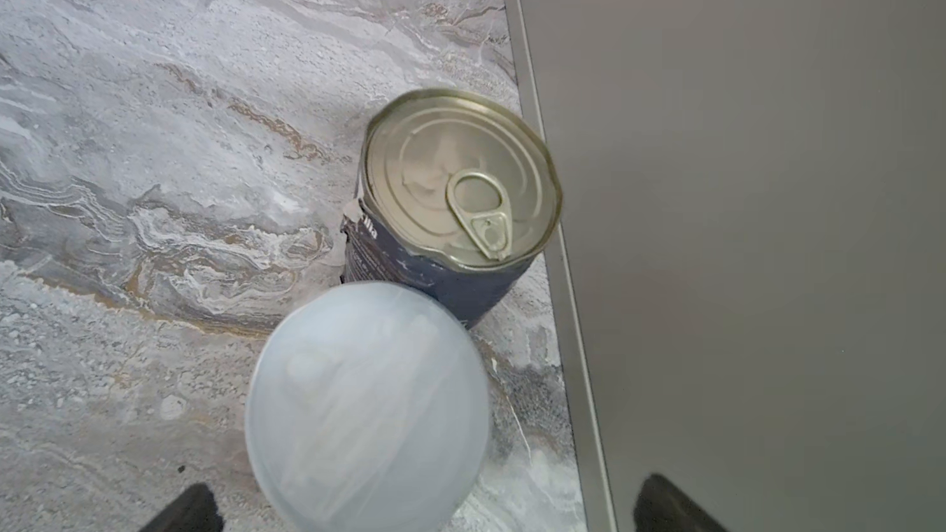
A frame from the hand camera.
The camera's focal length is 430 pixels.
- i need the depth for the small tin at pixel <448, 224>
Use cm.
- 14.2cm or so.
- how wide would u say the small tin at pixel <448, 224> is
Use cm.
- Something like 6.9cm.
